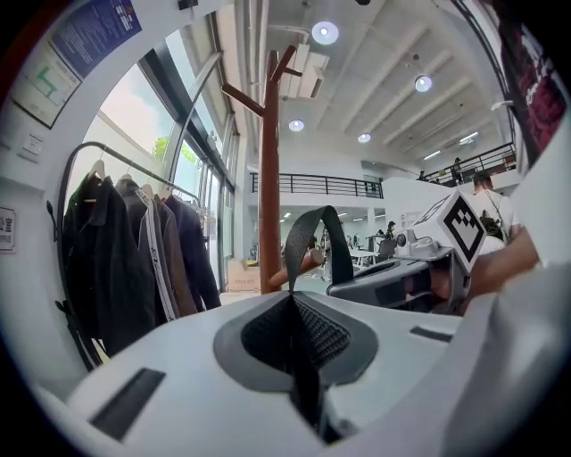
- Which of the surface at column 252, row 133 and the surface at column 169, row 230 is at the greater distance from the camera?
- That's the surface at column 252, row 133.
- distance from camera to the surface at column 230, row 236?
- Close to 3.51 m.
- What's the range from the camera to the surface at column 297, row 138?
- About 4.92 m.
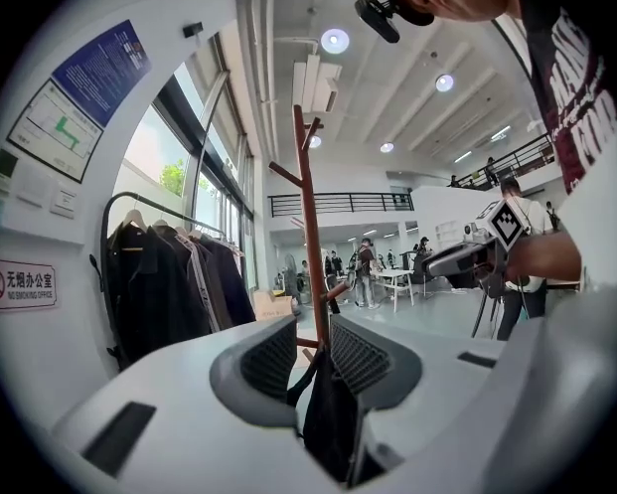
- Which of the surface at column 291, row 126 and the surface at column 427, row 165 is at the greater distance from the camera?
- That's the surface at column 427, row 165.
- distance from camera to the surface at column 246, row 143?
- Close to 3.50 m.
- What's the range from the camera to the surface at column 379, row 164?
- About 5.37 m.
